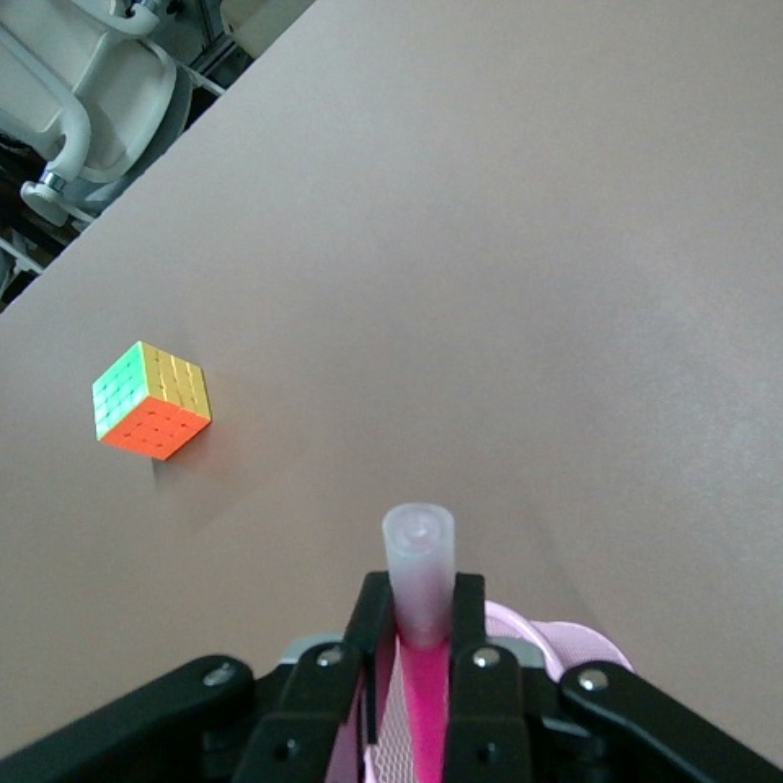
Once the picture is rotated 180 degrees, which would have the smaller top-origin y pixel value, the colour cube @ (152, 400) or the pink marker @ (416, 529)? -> the pink marker
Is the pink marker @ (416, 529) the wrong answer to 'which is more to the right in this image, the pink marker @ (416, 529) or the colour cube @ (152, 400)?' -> no
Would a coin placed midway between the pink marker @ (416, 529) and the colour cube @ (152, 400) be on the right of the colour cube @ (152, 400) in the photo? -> yes
